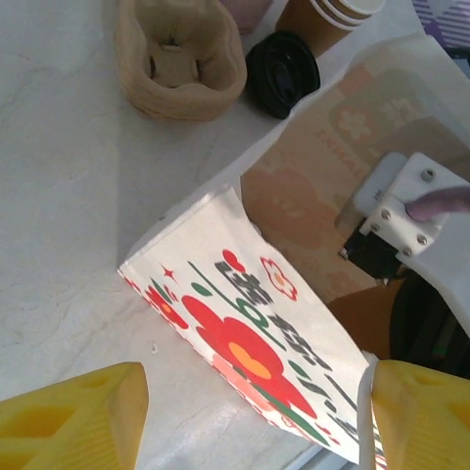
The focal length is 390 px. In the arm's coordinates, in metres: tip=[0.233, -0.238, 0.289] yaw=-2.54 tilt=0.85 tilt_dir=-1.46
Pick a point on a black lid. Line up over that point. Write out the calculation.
Black lid: pixel (282, 66)
Where the gripper would land: (107, 354)
Offset right in the picture ≈ 0.155 m
Offset up in the picture ≈ 0.314 m
Picture right, in the arm's axes = (cos(yaw), sin(yaw)) = (cos(-2.54), sin(-2.54)) = (-0.824, -0.566)
Picture up, in the arm's axes = (-sin(yaw), cos(yaw)) = (0.566, -0.824)
Move = offset right * picture right + offset up * picture up = 0.155 * (-0.824, -0.566) + 0.314 * (0.566, -0.824) = (0.050, -0.346) m
Goal = tip + move = (0.233, -0.238) + (0.050, -0.346) = (0.283, -0.584) m
Distance to move = sqrt(0.050^2 + (-0.346)^2) = 0.350 m
Already lined up (within 0.02 m)? 0.350 >= 0.02, so no
